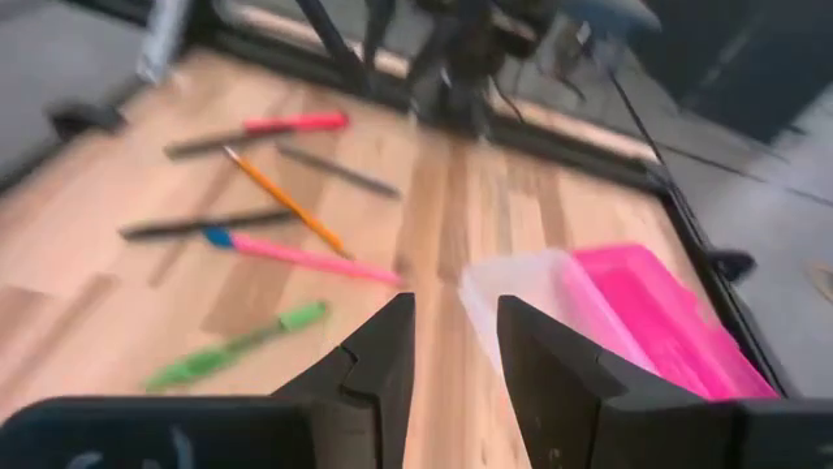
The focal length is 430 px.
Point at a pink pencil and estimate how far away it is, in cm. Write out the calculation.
Pixel: (333, 265)
Opposite edges: (204, 233), (401, 282)
Apparent size = √((401 - 204)² + (282 - 233)²) = 203 px
Real size ≈ 17.8 cm
Depth = focal length · real size / apparent size = 430 · 17.8 / 203 = 37.7 cm
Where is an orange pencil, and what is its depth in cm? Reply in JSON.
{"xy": [250, 170], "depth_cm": 43.7}
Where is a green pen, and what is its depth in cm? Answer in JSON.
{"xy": [201, 364], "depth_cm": 29.0}
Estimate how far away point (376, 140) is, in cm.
54.7
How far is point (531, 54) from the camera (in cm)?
32.9
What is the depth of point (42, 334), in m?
0.280
